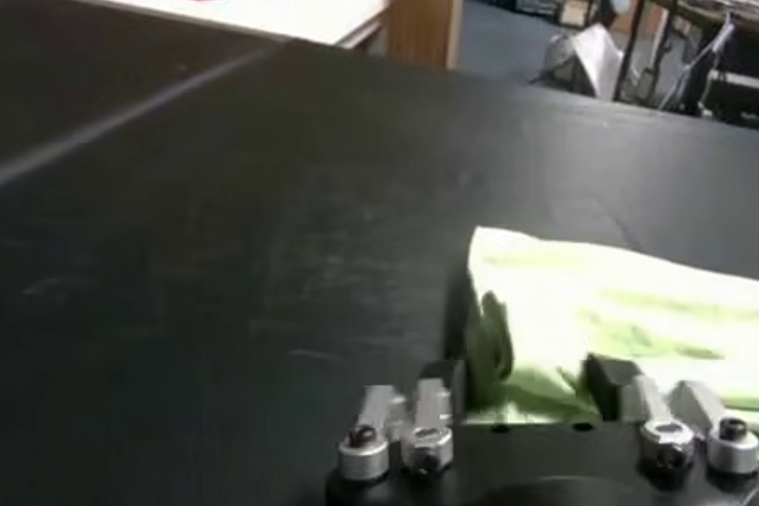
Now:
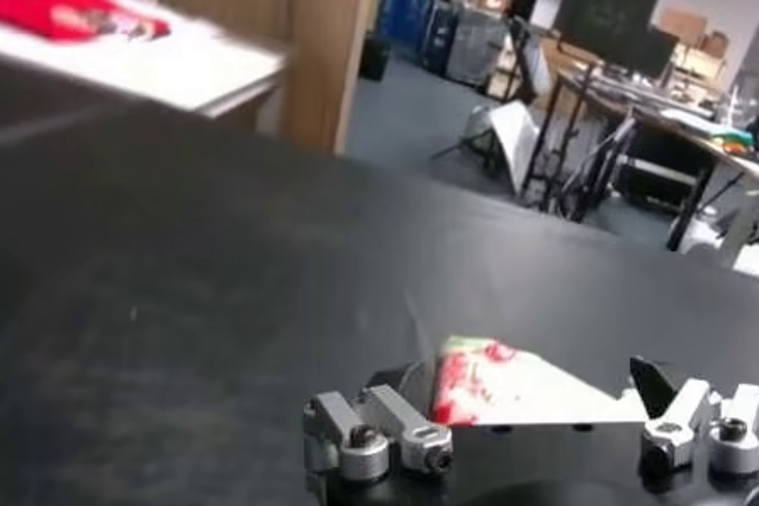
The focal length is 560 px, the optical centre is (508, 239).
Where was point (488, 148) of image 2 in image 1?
[571, 78]
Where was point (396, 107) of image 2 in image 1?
[473, 47]
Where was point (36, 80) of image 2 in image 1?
[201, 31]
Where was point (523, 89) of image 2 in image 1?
[602, 11]
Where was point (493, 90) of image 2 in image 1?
[567, 18]
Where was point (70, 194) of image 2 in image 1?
[270, 122]
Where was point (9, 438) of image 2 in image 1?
[319, 315]
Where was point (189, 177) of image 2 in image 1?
[358, 102]
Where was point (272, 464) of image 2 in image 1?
hidden
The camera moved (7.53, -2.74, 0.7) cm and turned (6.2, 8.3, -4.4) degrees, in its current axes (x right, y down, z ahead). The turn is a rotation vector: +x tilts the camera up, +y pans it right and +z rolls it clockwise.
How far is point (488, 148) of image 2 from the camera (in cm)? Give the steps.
Match in image 1: (571, 78)
Lens distortion: small
With the camera's turn undone = (571, 78) rotated by (-6.2, -8.3, 4.4) degrees = (499, 145)
Disparity in x = 499 - 488 = 11 px
Pixels from centre = 499 - 508 = -9 px
Depth = (focal length × move right - pixels from centre × move ahead) / disparity = (560 × 7.53 - (-9) × 0.7) / 11 = (4216.8 - (-6.3)) / 11 = 4223.1 / 11 = 383.9 cm
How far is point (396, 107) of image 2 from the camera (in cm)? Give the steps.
Match in image 1: (473, 47)
Lens distortion: small
With the camera's turn undone = (473, 47) rotated by (-6.2, -8.3, 4.4) degrees = (405, 105)
Disparity in x = 405 - 396 = 9 px, too small to triangulate
Estimated depth ≈ 449.3 cm
